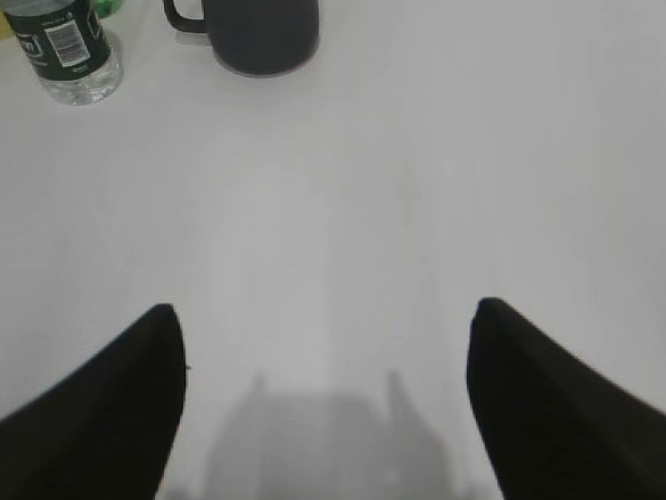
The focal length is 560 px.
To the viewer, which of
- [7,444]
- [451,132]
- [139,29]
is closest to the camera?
[7,444]

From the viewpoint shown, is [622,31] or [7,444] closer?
[7,444]

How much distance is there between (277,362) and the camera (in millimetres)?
297

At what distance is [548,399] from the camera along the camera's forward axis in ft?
0.277

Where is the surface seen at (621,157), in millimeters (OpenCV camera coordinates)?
(187, -60, 364)

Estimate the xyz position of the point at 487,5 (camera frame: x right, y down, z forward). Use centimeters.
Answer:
(12.9, -20.5, 46.2)

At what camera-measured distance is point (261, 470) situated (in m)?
0.269

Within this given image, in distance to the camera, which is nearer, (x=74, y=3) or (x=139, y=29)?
(x=74, y=3)

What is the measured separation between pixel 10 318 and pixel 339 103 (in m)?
0.252

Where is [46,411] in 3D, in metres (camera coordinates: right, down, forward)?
(-0.040, 0.023, 0.080)

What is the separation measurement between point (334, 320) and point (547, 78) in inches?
9.79

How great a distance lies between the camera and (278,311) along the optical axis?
0.314 meters

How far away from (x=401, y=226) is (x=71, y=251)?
202 millimetres

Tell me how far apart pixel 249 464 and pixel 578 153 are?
0.911 feet

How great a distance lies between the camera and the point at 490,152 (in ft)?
1.222

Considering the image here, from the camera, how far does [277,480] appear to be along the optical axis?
266 millimetres

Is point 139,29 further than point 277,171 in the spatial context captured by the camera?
Yes

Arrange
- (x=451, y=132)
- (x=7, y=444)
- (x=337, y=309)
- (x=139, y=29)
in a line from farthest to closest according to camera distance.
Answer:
(x=139, y=29)
(x=451, y=132)
(x=337, y=309)
(x=7, y=444)

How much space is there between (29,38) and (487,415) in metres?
0.383

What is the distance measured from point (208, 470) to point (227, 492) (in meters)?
0.013

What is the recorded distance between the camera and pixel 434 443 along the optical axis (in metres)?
0.272

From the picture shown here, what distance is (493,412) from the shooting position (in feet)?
0.353

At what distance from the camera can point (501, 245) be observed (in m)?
0.331
